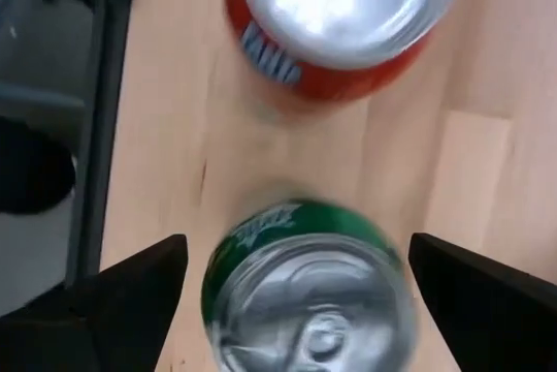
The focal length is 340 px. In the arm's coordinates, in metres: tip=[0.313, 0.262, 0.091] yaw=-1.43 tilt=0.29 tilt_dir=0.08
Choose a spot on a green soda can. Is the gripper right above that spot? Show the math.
Green soda can: at (303, 284)
Going straight down, the gripper lands at: (303, 245)
Error right in the image ≈ -0.003 m
Error up in the image ≈ -0.005 m
Image right, in the arm's axes = (cos(yaw), sin(yaw)) = (cos(-1.43), sin(-1.43)) = (0.140, -0.990)
Image up, in the arm's axes = (-sin(yaw), cos(yaw)) = (0.990, 0.140)
Move = error right · image right + error up · image up = -0.003 · (0.140, -0.990) + (-0.005) · (0.990, 0.140) = (-0.005, 0.002) m
Goal = tip + move = (0.313, 0.262) + (-0.005, 0.002) = (0.308, 0.264) m
Distance to move = √((-0.005)² + 0.002²) = 0.005 m
Lined up (within 0.02 m)? 0.005 < 0.02, so yes
